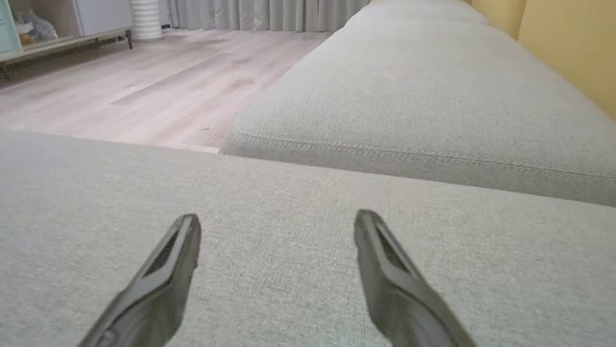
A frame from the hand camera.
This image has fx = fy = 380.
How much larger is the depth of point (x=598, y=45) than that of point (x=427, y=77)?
Roughly 120 mm farther from the camera.

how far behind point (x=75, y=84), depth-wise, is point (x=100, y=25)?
Point (x=100, y=25) is 532 mm farther back.

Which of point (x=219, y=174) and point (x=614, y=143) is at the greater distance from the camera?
My answer is point (x=614, y=143).

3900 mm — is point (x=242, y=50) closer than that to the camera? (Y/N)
Y.

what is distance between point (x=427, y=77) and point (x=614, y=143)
Just about 257 mm.

